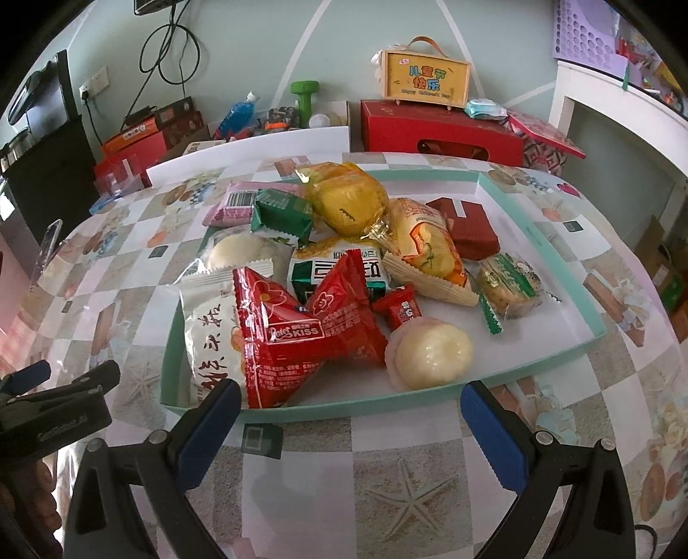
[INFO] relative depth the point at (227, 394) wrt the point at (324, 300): -0.03 m
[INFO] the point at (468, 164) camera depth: 0.34 m
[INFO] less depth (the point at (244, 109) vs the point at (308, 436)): the point at (308, 436)
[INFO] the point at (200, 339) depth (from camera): 0.14 m
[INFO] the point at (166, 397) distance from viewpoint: 0.12 m
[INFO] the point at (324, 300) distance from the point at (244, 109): 0.65 m
